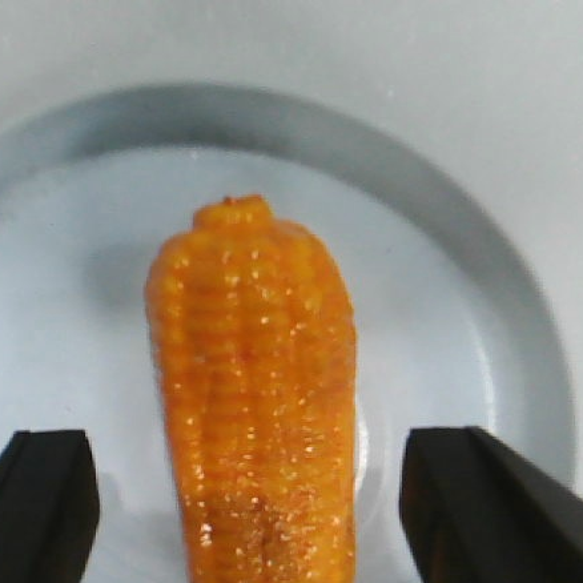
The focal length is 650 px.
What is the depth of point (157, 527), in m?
0.189
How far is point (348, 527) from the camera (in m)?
0.149
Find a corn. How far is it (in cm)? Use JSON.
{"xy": [250, 312], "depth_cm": 12.9}
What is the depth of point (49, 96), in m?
0.162
